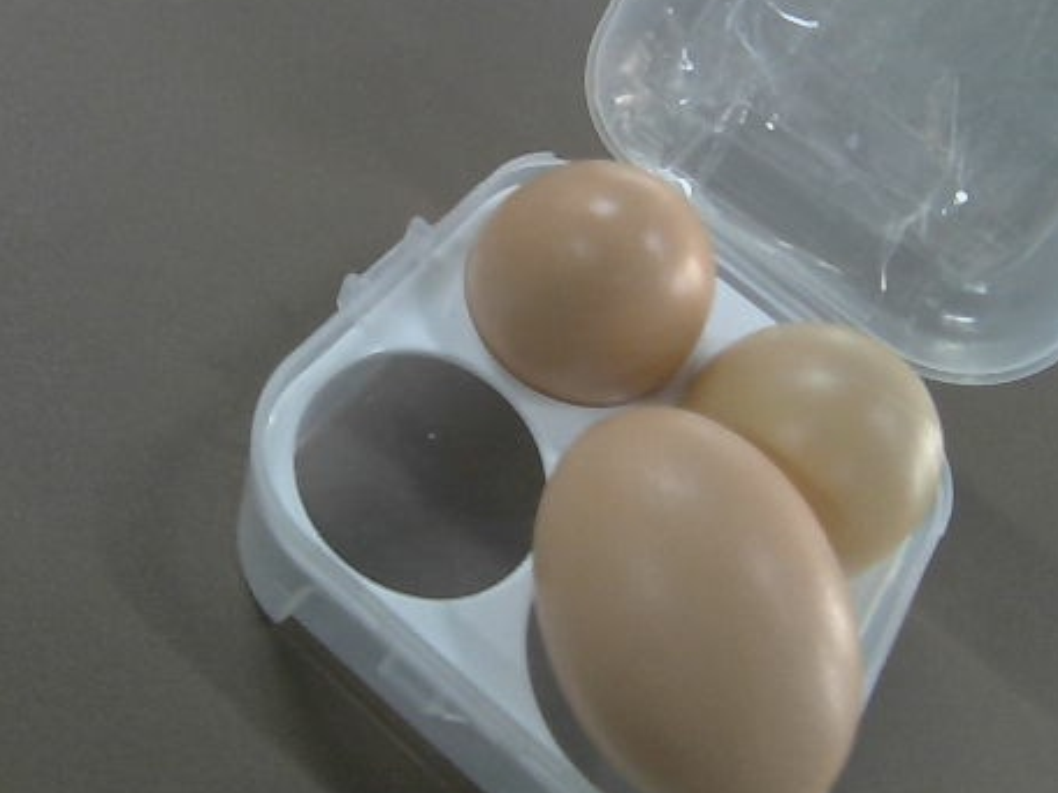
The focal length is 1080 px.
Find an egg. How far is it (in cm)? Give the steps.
Location: (690, 587)
Edges: (560, 689), (831, 553)
Size in the image = sqrt((831 - 560)^2 + (689 - 553)^2) = 303 px
Actual size ≈ 4.1 cm
Distance from the camera = focal length * actual size / size in the image = 1080 * 4.1 / 303 = 14.6 cm
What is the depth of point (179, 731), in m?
0.171
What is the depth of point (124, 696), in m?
0.172
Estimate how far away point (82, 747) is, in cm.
16.6
